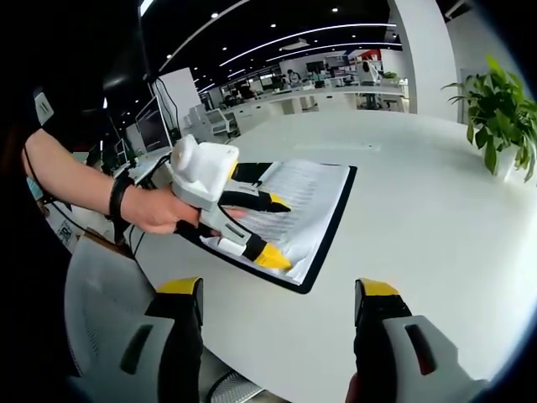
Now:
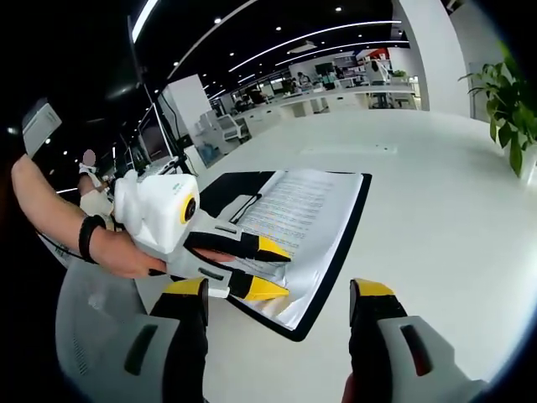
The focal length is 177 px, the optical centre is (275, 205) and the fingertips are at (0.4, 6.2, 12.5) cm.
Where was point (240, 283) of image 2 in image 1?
[256, 243]
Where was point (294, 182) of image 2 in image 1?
[290, 171]
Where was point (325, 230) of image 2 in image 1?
[319, 208]
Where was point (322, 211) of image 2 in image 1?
[315, 195]
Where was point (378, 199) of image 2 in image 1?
[363, 190]
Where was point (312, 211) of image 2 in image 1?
[307, 194]
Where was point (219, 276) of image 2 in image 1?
[241, 234]
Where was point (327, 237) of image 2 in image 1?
[321, 212]
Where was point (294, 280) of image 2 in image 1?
[296, 244]
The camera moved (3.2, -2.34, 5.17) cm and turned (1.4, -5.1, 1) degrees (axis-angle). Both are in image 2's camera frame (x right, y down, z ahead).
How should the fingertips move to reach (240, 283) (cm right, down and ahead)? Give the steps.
In image 1: (256, 243)
Lens distortion: too large to triangulate
Depth ≈ 16.2 cm
Right of the camera ≈ -3.5 cm
Down from the camera ≈ 7.8 cm
Offset = (right, down, depth) − fingertips = (-3.5, 7.8, 16.2) − (0.4, 6.2, 12.5) = (-3.9, 1.6, 3.7) cm
Would closing now pinch that exact spot? no
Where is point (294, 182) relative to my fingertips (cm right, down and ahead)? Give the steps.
In image 1: (290, 171)
Lens distortion: small
Corrected for the turn = (290, 171) rotated by (-1.4, 5.1, -1) degrees = (305, 175)
Shift in x = 305 − 294 = 11 px
Pixels from centre = 305 − 275 = 30 px
Depth = (focal length × move right − pixels from centre × move ahead) / shift = (177 × 3.2 − 30 × 5.17) / 11 = (566.4 − 155.1) / 11 = 411.3 / 11 = 37.4 cm
Right of the camera = (x − centre x) × depth / focal length = (294 − 275) × 37.4 / 177 = 4.0 cm
Down from the camera = (y − centre y) × depth / focal length = (182 − 205) × 37.4 / 177 = -4.9 cm
Offset = (right, down, depth) − fingertips = (4.0, -4.9, 37.4) − (0.4, 6.2, 12.5) = (3.6, -11.1, 24.9) cm
Would closing now pinch that exact spot? no
